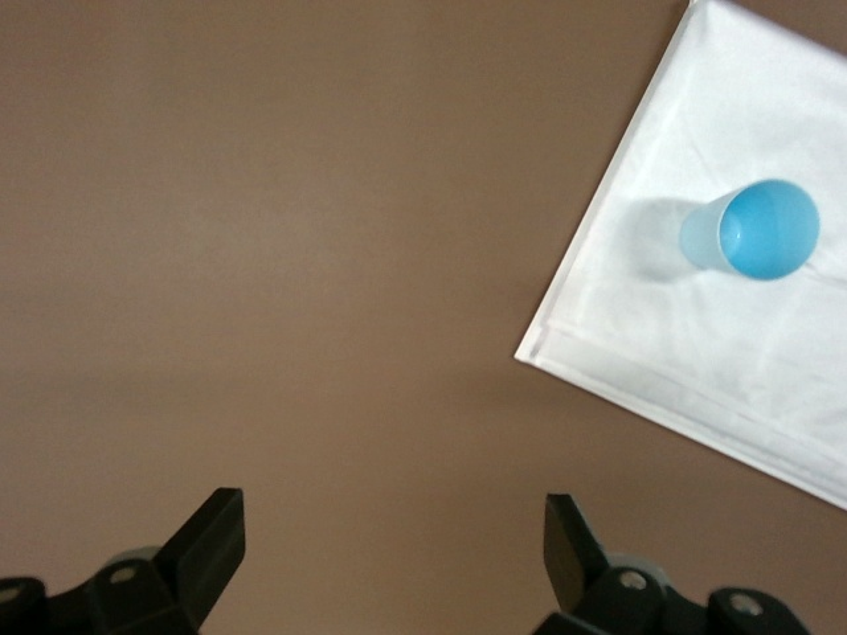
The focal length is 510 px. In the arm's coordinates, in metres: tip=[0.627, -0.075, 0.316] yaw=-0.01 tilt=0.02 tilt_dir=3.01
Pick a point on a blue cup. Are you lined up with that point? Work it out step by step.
Blue cup: at (757, 232)
Where the gripper would land: (424, 360)
Gap right in the image ~ 0.287 m
Gap up in the image ~ 0.112 m
Image right, in the arm's axes = (cos(yaw), sin(yaw)) = (cos(-0.01), sin(-0.01)) = (1.000, -0.010)
Image up, in the arm's axes = (-sin(yaw), cos(yaw)) = (0.010, 1.000)
Move = gap right * image right + gap up * image up = 0.287 * (1.000, -0.010) + 0.112 * (0.010, 1.000) = (0.288, 0.109) m
New position = tip + move = (0.627, -0.075) + (0.288, 0.109) = (0.915, 0.034) m
Distance to move = sqrt(0.288**2 + 0.109**2) = 0.308 m
Lined up (within 0.02 m)? 0.308 >= 0.02, so no
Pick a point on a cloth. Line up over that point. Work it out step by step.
Cloth: at (733, 360)
Where the gripper would land: (424, 360)
Gap right in the image ~ 0.288 m
Gap up in the image ~ -0.004 m
Image right, in the arm's axes = (cos(yaw), sin(yaw)) = (cos(-0.01), sin(-0.01)) = (1.000, -0.010)
Image up, in the arm's axes = (-sin(yaw), cos(yaw)) = (0.010, 1.000)
Move = gap right * image right + gap up * image up = 0.288 * (1.000, -0.010) + (-0.004) * (0.010, 1.000) = (0.288, -0.007) m
New position = tip + move = (0.627, -0.075) + (0.288, -0.007) = (0.915, -0.082) m
Distance to move = sqrt(0.288**2 + (-0.007)**2) = 0.288 m
Lined up to begin with (within 0.02 m)? 0.288 >= 0.02, so no
